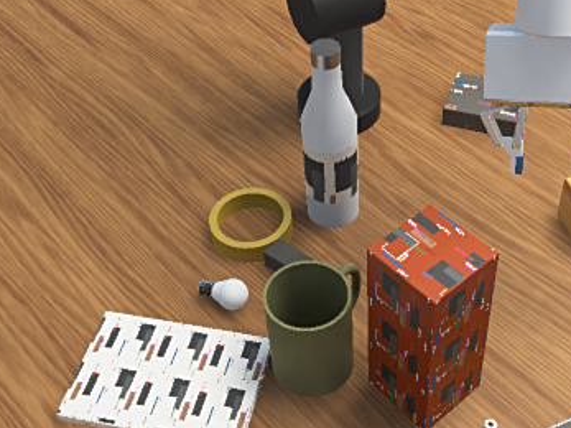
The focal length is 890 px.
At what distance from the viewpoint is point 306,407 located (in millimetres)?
857

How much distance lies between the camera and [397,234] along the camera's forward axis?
737 millimetres

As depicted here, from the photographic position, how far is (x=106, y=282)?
984 mm

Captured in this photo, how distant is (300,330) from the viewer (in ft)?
2.583

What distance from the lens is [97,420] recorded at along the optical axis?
852mm
